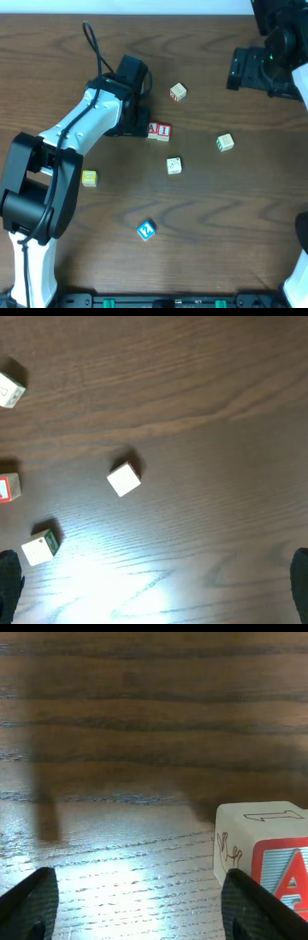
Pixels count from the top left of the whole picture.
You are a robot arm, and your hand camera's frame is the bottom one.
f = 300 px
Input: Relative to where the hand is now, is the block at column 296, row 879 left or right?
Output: Right.
